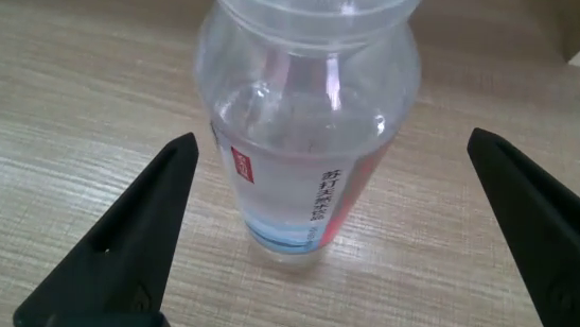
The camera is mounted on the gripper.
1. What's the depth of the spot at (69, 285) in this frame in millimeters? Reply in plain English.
70 mm or so.
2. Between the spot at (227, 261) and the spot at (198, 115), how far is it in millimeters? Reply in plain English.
~114 mm
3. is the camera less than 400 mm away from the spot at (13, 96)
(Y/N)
Y
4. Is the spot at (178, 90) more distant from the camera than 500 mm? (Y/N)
N
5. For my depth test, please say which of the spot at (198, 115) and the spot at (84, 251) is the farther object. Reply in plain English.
The spot at (198, 115) lies farther out.
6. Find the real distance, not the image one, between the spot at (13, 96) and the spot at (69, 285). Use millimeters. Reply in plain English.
I get 271 mm.
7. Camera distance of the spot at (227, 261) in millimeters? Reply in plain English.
Roughly 226 mm.
